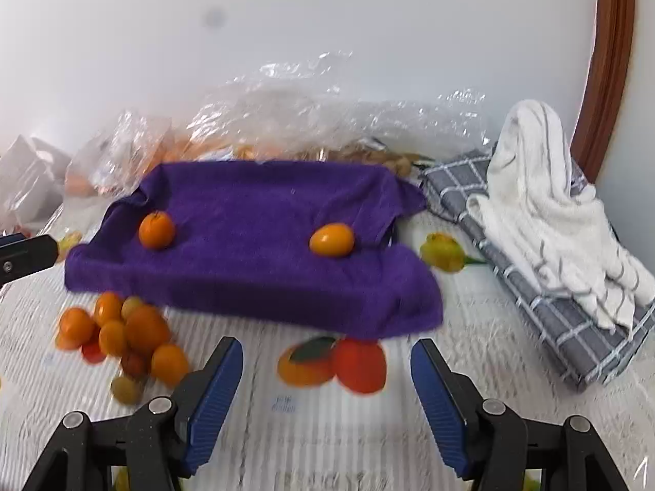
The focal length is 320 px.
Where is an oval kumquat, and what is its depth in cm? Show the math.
Location: (331, 240)
Edges: (310, 240), (354, 240)
Span in pixels = 354 − 310 = 44 px
Actual span ≈ 4.2 cm
Depth = focal length × actual span / span in pixels = 320 × 4.2 / 44 = 30.5 cm
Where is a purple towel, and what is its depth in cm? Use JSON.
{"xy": [258, 226], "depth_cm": 34.9}
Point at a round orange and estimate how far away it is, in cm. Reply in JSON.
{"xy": [157, 230], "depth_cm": 30.4}
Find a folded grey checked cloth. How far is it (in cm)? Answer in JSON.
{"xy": [556, 302], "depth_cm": 23.9}
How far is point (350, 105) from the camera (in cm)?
38.6
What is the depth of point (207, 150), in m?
0.416
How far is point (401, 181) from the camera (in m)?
0.381
